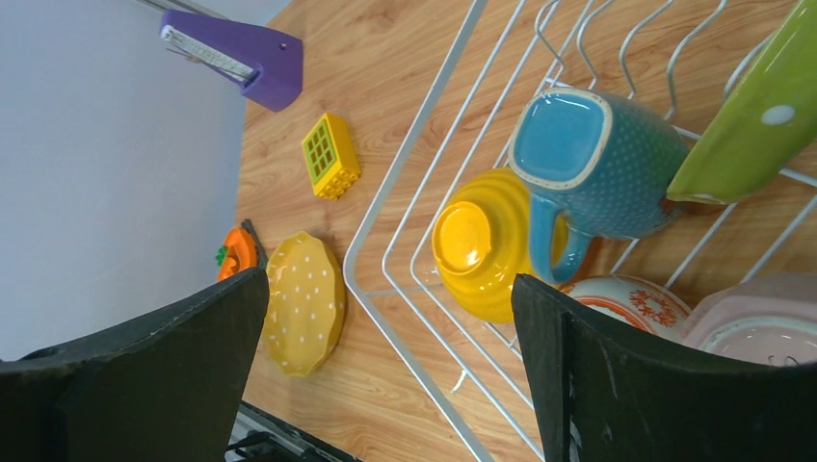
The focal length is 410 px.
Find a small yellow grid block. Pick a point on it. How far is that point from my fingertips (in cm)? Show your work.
Where the fingertips would meet: at (387, 278), depth ≈ 14.9 cm
Small yellow grid block: at (332, 166), depth ≈ 52.1 cm
Forward = object depth - fingertip depth = 52.1 - 14.9 = 37.2 cm
Right of the fingertips ≈ -8.4 cm
Down from the fingertips ≈ -9.7 cm
Distance = sqrt(forward^2 + right^2 + down^2) = sqrt(37.2^2 + (-8.4)^2 + (-9.7)^2) = 39.4 cm
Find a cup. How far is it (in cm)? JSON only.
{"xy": [599, 151], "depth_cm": 18.7}
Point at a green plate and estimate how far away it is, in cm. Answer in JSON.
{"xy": [761, 130], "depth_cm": 12.5}
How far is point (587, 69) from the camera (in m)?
0.335
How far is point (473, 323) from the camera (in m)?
0.379
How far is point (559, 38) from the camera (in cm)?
35.7
